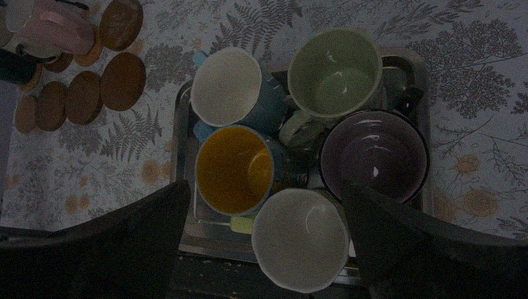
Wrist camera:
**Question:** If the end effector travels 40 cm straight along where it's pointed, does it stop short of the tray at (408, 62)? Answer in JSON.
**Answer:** {"answer": false}

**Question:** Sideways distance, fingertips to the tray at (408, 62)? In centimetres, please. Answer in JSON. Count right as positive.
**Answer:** {"right_cm": 16}

